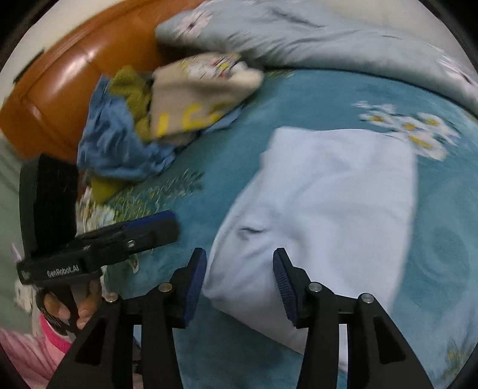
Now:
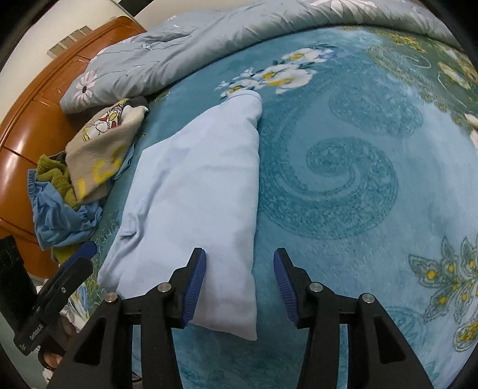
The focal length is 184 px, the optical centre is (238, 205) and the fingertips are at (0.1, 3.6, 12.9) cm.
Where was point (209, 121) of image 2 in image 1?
[368, 146]
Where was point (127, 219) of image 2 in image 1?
[262, 210]
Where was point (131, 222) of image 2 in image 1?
[267, 216]
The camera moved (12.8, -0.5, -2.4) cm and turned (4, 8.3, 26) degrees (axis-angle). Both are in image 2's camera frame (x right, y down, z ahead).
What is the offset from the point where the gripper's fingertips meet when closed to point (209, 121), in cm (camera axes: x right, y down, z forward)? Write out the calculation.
Match in image 1: (368, 146)
Lens distortion: too large to triangulate
Depth ≈ 21.5 cm
Right of the camera ≈ -3.7 cm
Down from the camera ≈ -10.6 cm
From the fingertips = (right, down, depth) − fingertips = (-3.7, -10.6, 21.5) − (0.1, 3.6, 12.9) = (-3.8, -14.2, 8.6) cm
Would the fingertips close on that exact spot? no
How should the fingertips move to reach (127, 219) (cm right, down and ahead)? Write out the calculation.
Match in image 1: (262, 210)
Lens distortion: too large to triangulate
Depth ≈ 18.3 cm
Right of the camera ≈ -12.7 cm
Down from the camera ≈ 1.6 cm
From the fingertips = (right, down, depth) − fingertips = (-12.7, 1.6, 18.3) − (0.1, 3.6, 12.9) = (-12.8, -2.0, 5.4) cm
Would the fingertips close on that exact spot? no
